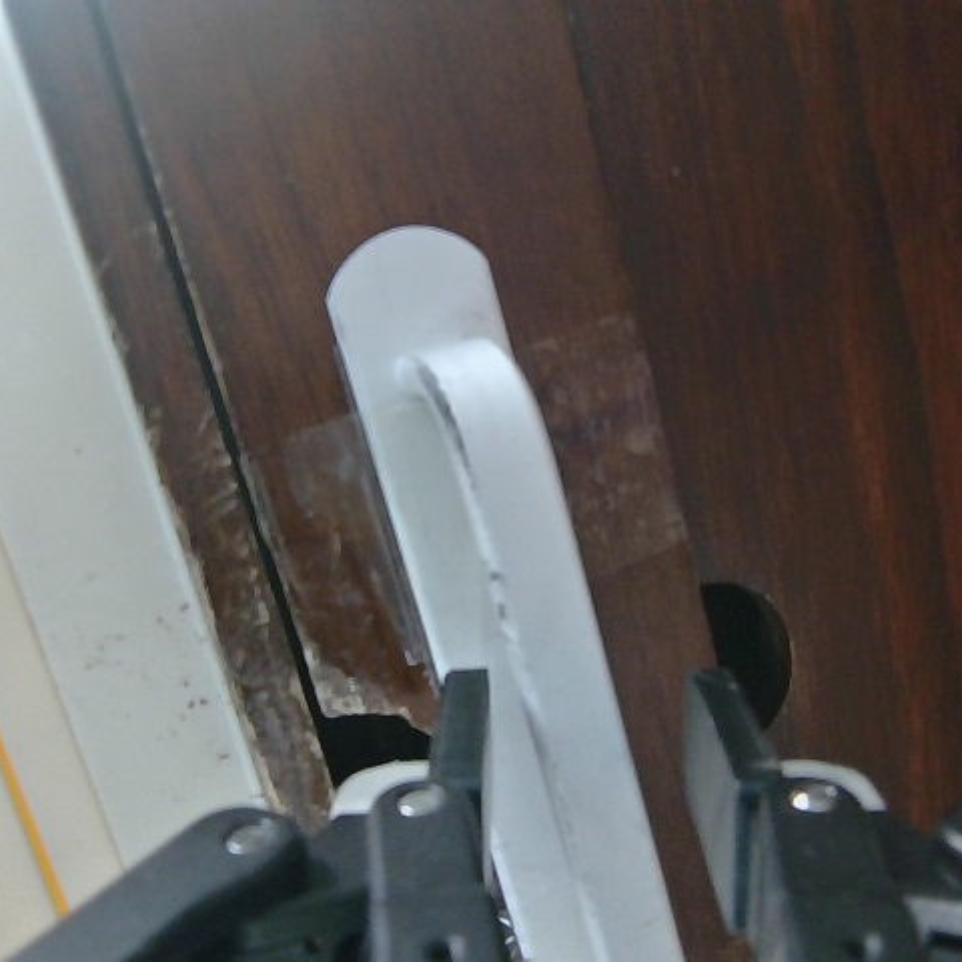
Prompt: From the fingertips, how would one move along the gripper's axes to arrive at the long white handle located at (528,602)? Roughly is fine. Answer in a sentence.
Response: I'd say 1 cm to the left, 2 cm up and 1 cm back.

